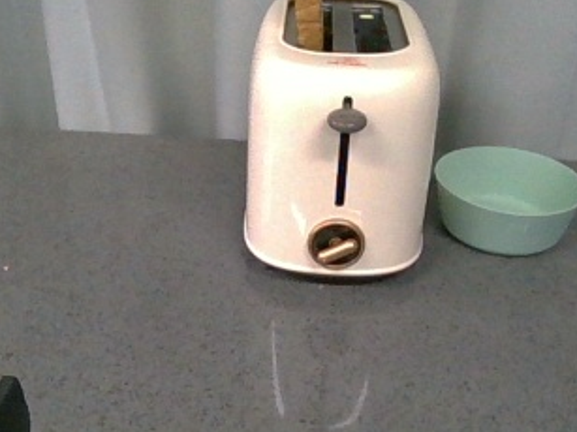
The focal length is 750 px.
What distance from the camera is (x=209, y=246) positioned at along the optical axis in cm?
60.0

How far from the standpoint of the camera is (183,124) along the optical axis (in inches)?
31.37

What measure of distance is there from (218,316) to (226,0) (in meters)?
0.329

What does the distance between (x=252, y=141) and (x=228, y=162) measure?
22.4 centimetres

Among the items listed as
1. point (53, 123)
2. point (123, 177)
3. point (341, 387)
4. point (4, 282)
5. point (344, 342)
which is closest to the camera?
point (341, 387)

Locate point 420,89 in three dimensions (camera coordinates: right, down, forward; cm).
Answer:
(8.3, -8.0, 48.6)

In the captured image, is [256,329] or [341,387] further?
[256,329]

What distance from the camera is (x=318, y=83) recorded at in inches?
18.94

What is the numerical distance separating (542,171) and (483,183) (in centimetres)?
5.0

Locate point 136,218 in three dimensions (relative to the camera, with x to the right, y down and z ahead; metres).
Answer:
(-0.130, 0.003, 0.637)

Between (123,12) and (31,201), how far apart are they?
0.206 meters

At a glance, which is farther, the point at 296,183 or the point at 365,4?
the point at 365,4

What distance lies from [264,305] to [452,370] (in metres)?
0.138

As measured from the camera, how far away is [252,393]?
0.453 m

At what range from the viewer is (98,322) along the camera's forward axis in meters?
0.510

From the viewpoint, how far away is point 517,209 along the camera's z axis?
0.669 meters

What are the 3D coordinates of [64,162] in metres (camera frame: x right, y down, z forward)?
(-0.222, -0.053, 0.736)

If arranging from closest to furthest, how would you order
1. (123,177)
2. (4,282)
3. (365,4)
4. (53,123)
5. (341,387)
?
(341,387)
(4,282)
(365,4)
(123,177)
(53,123)

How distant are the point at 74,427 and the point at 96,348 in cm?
7.3

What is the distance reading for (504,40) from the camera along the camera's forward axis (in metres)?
0.712

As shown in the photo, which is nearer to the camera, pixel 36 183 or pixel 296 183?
pixel 296 183

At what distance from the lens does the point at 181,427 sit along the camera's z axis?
0.425m

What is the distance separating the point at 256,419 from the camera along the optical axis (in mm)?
434
